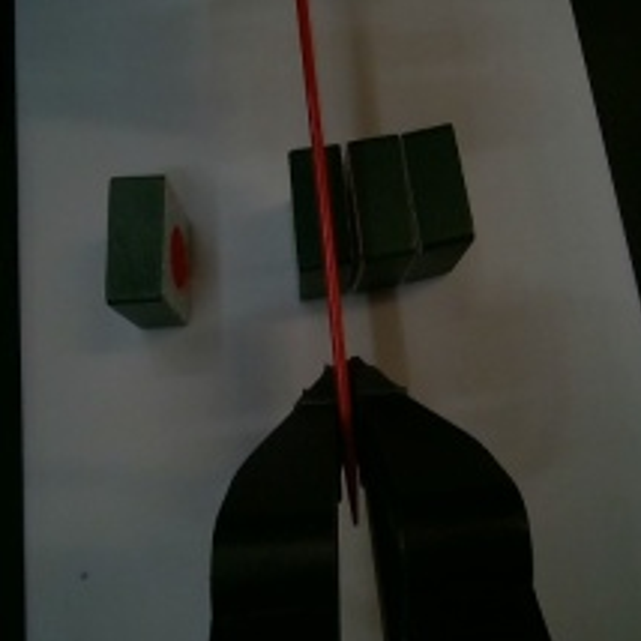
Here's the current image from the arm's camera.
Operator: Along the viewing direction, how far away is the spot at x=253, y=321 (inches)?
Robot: 7.8 inches.
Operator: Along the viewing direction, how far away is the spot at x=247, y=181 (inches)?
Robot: 8.2 inches.
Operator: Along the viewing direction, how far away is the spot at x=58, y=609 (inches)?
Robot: 7.1 inches.
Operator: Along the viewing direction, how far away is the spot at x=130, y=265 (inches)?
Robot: 6.4 inches.
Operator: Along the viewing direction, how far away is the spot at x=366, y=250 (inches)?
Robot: 6.5 inches.
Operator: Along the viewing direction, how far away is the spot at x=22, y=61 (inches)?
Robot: 8.6 inches.
